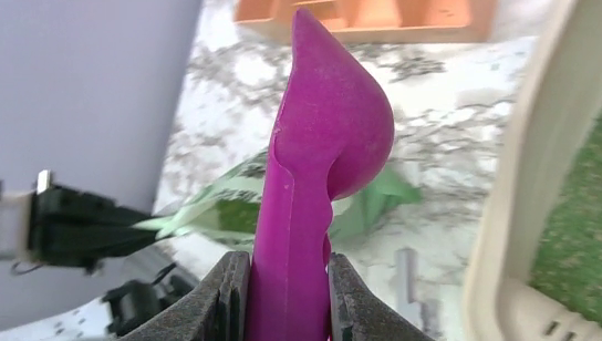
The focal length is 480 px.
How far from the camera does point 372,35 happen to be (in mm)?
565

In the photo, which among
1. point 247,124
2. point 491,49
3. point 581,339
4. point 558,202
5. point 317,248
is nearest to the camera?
point 317,248

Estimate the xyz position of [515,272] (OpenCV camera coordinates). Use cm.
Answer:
(17.7, 8.4, 38.8)

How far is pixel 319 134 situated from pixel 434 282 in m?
0.364

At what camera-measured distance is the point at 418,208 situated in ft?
1.687

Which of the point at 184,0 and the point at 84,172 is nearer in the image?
the point at 84,172

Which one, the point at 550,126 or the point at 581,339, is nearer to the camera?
the point at 581,339

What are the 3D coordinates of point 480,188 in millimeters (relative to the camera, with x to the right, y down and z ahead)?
(176, 18, 467)

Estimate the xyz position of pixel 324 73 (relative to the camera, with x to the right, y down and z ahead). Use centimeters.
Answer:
(0.9, -3.6, 18.4)

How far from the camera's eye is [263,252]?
0.438 ft

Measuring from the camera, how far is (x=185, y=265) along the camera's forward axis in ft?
2.708

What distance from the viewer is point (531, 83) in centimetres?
30.2

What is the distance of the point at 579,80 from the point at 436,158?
0.160 m

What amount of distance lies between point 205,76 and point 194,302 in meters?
0.809

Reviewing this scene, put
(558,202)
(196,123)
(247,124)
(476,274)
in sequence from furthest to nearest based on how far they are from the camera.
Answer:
1. (196,123)
2. (247,124)
3. (558,202)
4. (476,274)

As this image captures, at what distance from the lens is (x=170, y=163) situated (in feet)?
2.998

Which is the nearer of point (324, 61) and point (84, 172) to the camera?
point (324, 61)

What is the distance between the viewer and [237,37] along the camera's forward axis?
0.814 m

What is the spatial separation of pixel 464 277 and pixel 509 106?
6.70 inches

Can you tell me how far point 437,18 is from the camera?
53.0 centimetres

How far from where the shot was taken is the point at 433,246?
493 mm

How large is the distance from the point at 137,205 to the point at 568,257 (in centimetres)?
80.4

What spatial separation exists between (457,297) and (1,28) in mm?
775
